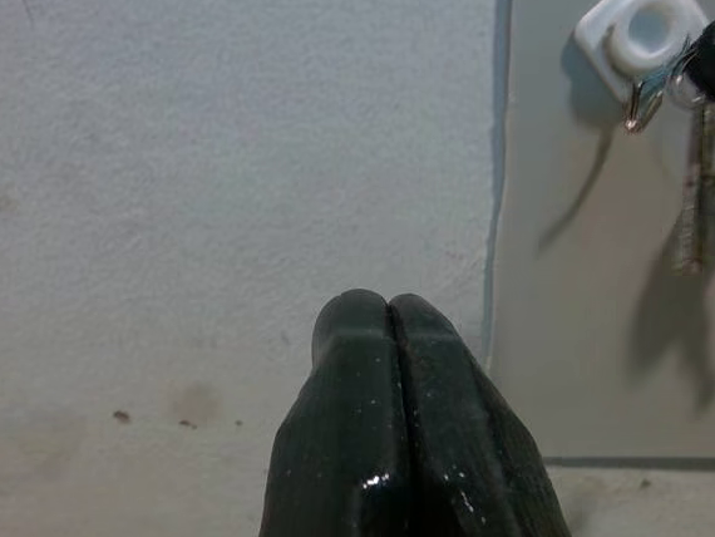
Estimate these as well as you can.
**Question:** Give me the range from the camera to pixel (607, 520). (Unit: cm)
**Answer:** That's 26.1 cm.

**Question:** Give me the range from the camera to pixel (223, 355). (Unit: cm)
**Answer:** That's 23.7 cm.

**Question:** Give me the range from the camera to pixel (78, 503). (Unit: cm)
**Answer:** That's 25.7 cm.

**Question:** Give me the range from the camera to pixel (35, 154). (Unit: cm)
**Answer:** That's 21.1 cm.

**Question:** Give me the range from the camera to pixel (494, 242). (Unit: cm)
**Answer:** That's 22.2 cm.

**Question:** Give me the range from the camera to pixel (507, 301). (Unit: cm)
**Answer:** That's 22.8 cm.

